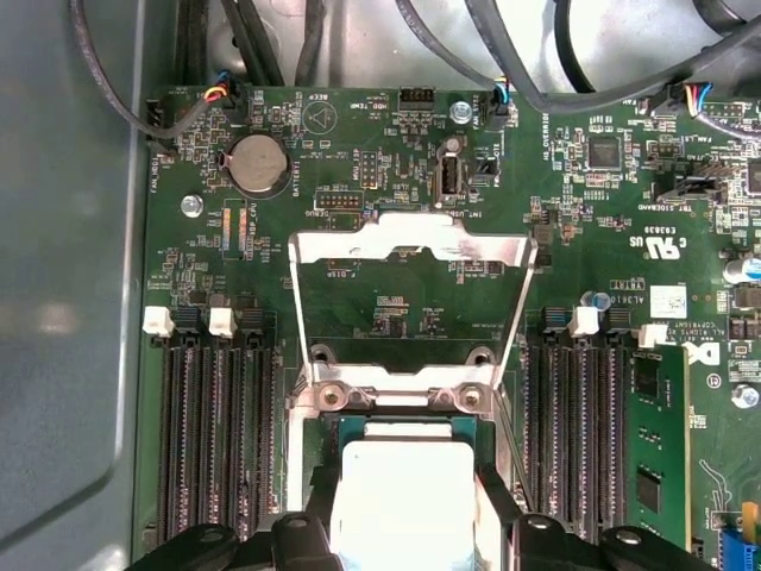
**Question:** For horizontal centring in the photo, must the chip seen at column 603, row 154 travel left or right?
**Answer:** left

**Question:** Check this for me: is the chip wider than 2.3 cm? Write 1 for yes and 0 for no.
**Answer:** 0

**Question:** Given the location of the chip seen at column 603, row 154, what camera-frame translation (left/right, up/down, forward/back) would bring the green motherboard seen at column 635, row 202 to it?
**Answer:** 1.1 cm left, 1.8 cm up, 0.1 cm forward

